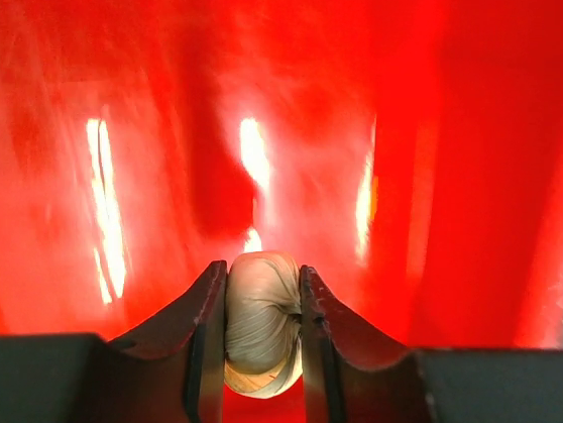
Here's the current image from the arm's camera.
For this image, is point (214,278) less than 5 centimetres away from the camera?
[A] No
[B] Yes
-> A
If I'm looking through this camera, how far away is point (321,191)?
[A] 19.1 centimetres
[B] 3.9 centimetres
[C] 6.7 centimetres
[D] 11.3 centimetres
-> A
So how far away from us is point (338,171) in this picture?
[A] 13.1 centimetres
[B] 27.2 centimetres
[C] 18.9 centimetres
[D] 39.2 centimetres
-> C
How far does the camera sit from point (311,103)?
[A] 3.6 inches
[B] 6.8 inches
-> B
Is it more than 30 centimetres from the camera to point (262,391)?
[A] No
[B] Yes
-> A
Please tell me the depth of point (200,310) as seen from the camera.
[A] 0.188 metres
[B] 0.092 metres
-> B
